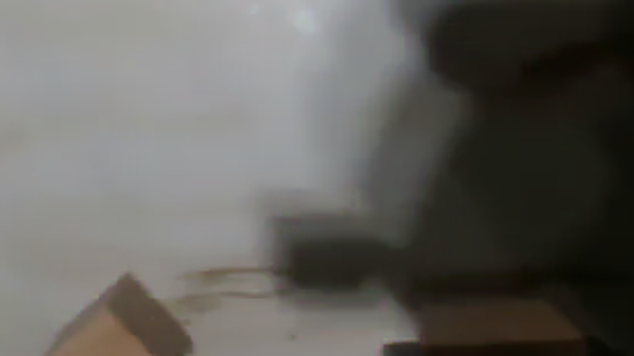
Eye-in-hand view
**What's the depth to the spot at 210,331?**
34cm

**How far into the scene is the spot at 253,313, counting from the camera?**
33cm

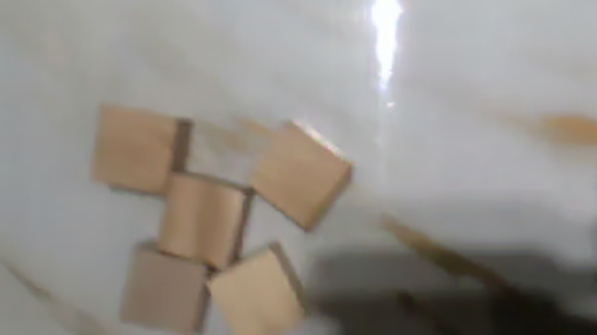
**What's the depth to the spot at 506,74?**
35cm

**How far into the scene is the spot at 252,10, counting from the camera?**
36cm

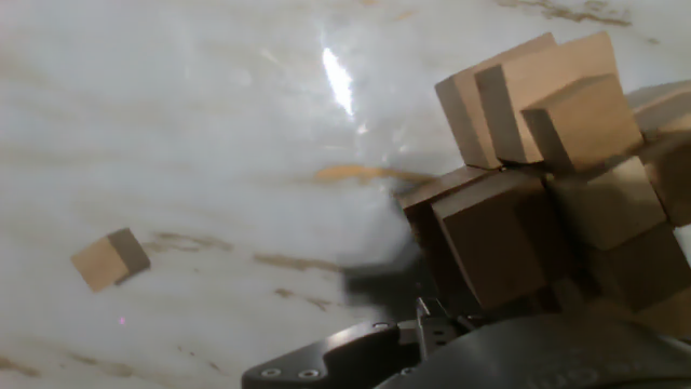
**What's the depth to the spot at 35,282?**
35cm

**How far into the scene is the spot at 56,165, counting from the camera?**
34cm

